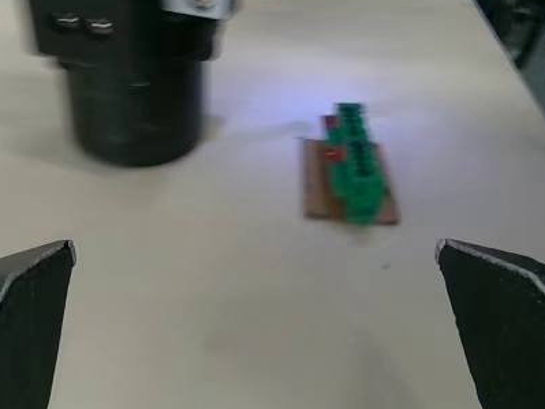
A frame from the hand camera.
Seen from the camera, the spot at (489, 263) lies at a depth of 4 inches.
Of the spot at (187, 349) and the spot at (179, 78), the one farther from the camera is the spot at (179, 78).
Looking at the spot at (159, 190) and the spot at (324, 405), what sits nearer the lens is the spot at (324, 405).
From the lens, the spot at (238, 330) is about 5 inches away.
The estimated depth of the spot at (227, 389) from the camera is 5 inches.
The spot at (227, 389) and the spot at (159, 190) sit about 3 inches from each other.
